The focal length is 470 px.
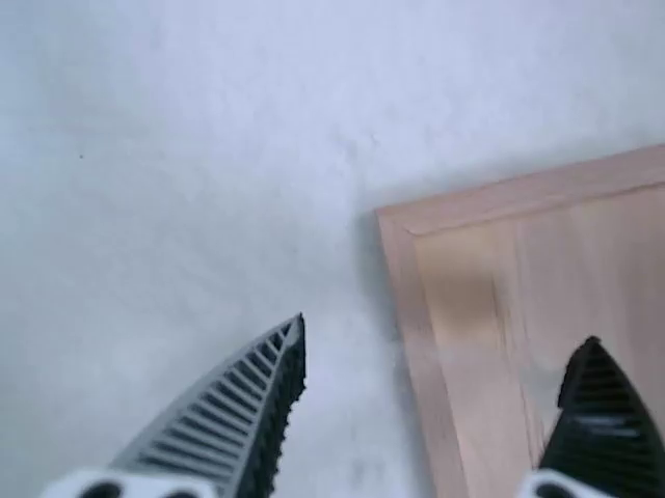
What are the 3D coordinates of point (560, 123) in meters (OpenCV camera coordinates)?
(0.065, -0.036, 0.134)

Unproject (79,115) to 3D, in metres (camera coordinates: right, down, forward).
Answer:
(-0.076, -0.040, 0.141)

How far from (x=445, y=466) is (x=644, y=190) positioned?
0.10 metres

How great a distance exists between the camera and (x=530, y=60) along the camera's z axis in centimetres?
13.3

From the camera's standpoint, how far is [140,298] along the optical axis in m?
0.14

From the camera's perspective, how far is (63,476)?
0.15 metres

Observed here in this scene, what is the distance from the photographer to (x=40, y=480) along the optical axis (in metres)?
0.15

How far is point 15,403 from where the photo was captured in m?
0.15

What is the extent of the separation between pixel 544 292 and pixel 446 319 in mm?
30

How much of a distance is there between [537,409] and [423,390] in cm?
3.4

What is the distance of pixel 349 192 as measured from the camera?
139 millimetres

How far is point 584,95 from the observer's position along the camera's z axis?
0.13 meters

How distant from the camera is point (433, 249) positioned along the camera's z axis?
139 mm

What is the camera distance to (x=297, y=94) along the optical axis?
0.14 m

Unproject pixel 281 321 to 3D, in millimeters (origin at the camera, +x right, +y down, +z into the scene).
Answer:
(-16, 22, 143)

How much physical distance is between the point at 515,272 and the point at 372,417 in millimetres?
61

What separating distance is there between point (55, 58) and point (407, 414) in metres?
0.15

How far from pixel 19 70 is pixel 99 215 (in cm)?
4.9
